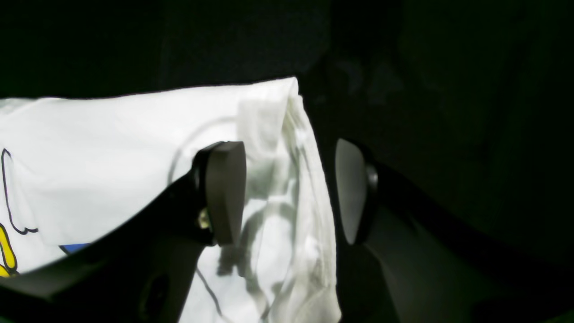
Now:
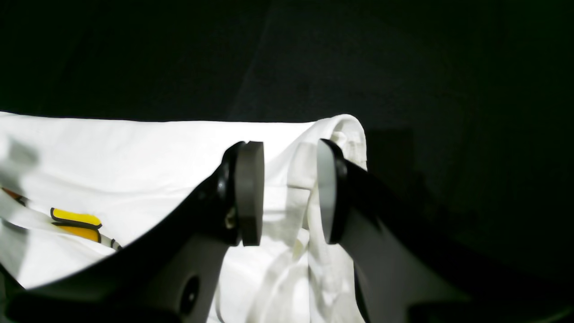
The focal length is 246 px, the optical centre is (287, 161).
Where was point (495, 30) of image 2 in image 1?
[539, 57]
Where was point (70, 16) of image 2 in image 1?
out of view
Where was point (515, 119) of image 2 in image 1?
[531, 198]
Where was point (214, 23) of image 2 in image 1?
[71, 44]
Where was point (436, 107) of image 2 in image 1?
[432, 186]
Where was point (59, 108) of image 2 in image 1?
out of view
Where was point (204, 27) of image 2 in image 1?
[56, 53]
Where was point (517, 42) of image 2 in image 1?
[565, 79]
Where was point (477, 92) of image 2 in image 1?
[491, 161]
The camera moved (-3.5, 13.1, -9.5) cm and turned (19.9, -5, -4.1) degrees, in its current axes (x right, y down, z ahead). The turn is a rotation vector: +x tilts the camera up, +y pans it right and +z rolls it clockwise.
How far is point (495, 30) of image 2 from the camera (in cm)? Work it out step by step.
Same point in image 1: (539, 57)
Lens distortion: too large to triangulate
Depth by eye ~ 24.4 cm
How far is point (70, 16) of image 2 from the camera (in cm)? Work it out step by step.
Same point in image 1: out of view, so can't triangulate
Depth by eye ~ 29.8 cm
